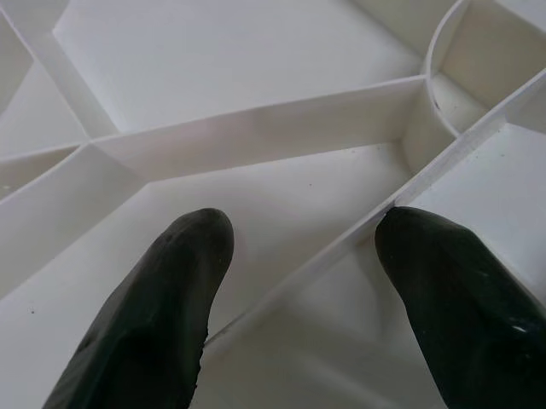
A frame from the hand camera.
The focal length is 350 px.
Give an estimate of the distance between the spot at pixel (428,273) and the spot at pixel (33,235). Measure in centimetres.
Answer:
12.7
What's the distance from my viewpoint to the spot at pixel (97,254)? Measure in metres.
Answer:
0.131
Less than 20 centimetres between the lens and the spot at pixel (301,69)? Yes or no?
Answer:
yes
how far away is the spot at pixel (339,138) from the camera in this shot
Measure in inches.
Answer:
4.8
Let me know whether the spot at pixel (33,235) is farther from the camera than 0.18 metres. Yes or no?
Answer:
no
